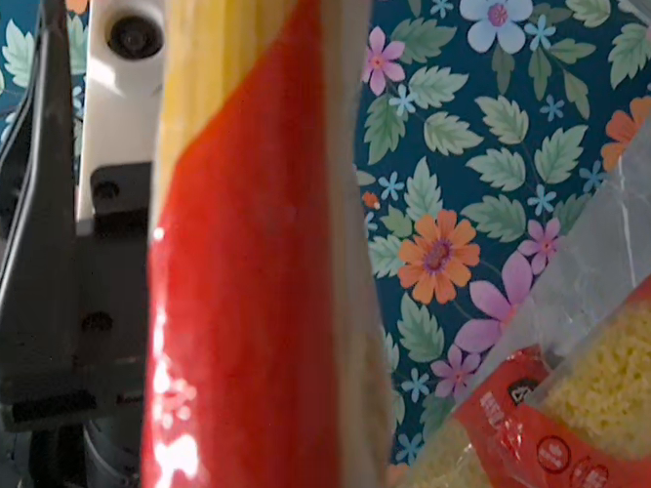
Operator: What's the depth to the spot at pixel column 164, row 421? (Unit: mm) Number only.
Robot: 60
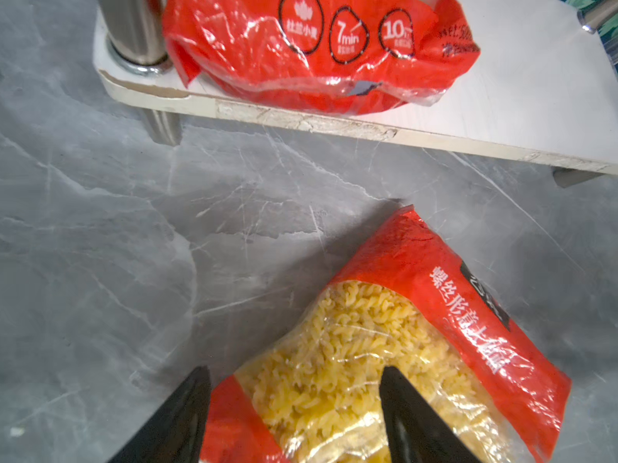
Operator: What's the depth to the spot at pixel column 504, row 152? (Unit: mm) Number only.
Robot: 222
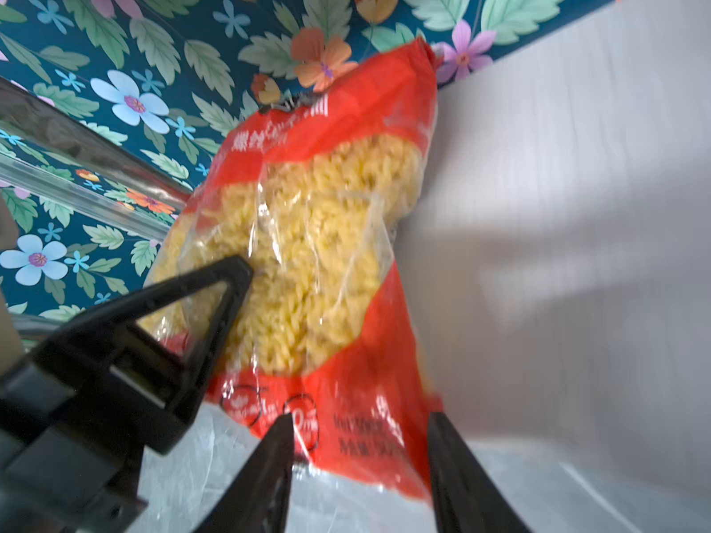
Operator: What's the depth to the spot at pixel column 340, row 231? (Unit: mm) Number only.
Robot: 142
